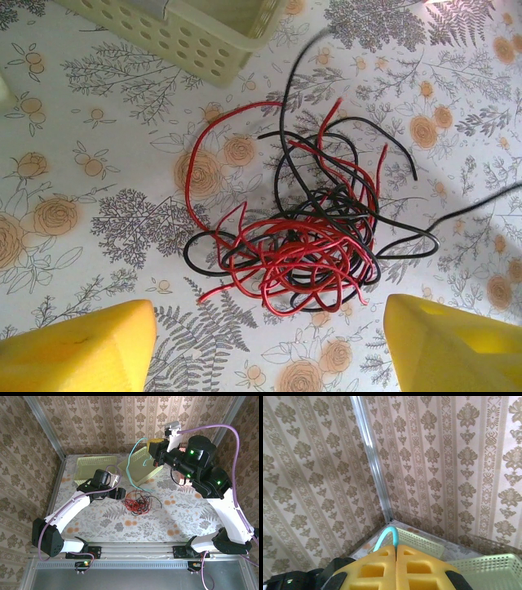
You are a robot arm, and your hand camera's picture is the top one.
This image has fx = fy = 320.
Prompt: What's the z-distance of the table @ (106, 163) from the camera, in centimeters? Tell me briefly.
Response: The depth of the table @ (106, 163) is 23.9 cm.

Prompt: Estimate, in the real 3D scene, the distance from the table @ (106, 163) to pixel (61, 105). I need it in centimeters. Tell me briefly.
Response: The table @ (106, 163) and pixel (61, 105) are 5.4 cm apart.

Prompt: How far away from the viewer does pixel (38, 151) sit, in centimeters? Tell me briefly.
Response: The distance from the camera to pixel (38, 151) is 22.5 cm.

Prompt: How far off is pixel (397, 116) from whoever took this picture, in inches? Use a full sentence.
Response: The estimated depth of pixel (397, 116) from the camera is 13.8 in.

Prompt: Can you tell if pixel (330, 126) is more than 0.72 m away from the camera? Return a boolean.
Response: False

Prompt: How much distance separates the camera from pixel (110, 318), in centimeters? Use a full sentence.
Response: From the viewpoint of this photo, pixel (110, 318) is 7.9 cm away.

